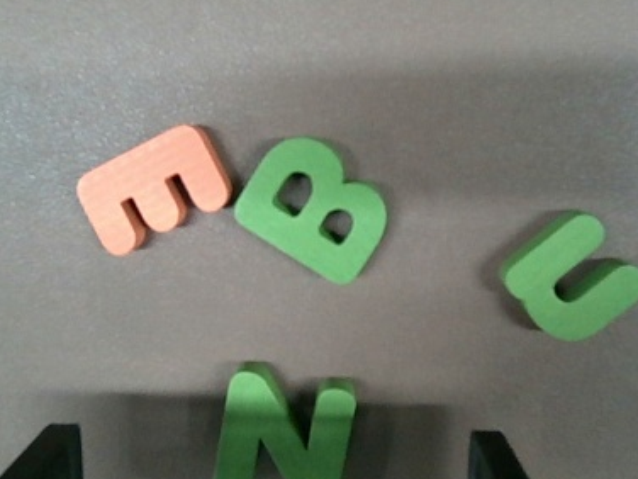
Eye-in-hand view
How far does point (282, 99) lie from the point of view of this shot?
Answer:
Roughly 14.9 centimeters
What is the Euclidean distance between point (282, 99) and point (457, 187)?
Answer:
Roughly 4.5 centimeters
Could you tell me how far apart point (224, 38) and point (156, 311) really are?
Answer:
Roughly 6.6 centimeters
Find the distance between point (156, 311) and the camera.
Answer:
Roughly 15.9 centimeters
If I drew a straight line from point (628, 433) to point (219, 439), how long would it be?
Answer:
Roughly 9.6 centimeters
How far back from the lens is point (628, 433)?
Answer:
Roughly 15.6 centimeters
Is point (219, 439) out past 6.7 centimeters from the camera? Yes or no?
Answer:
Yes
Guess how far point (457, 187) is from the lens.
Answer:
Roughly 15.0 centimeters
